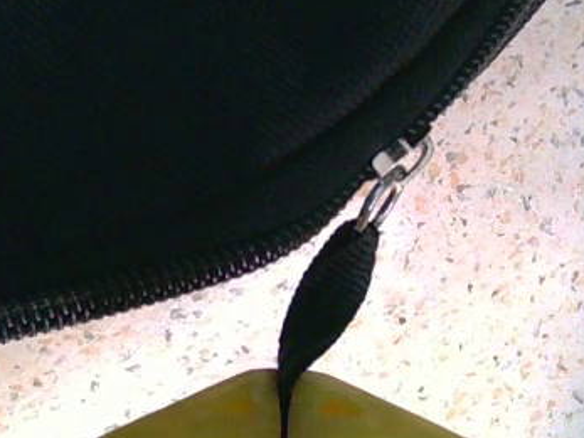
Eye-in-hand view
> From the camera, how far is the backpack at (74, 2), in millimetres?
It's about 119 millimetres away.
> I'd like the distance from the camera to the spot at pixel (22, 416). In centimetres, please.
About 14.3 centimetres from the camera.
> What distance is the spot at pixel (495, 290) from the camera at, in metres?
About 0.186 metres from the camera.
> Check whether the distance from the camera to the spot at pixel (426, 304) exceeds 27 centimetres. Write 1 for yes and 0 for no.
0
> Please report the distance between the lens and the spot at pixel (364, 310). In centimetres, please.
17.0 centimetres or so.
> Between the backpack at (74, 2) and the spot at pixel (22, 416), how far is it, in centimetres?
Around 8.8 centimetres, point to point.
